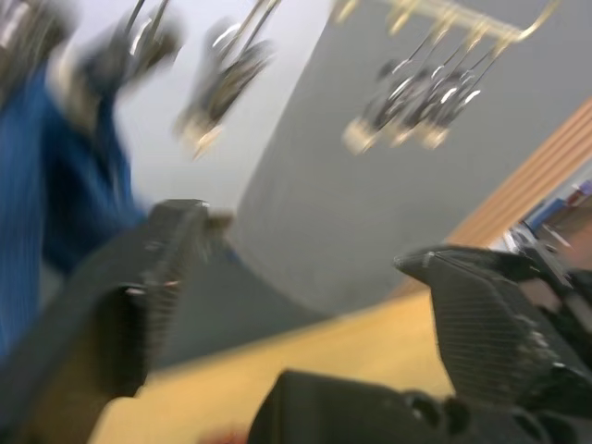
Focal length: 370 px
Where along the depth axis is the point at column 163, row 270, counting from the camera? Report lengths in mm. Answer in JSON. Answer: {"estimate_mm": 70}
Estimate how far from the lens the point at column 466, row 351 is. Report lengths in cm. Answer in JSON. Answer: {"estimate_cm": 8.4}
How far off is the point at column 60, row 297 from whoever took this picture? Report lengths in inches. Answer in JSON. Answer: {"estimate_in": 2.8}
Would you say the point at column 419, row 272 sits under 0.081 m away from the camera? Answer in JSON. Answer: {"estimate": false}
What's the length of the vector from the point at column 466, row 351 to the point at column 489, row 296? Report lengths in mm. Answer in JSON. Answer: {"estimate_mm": 15}
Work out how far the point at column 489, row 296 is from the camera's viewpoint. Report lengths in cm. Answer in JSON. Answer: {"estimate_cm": 8.0}
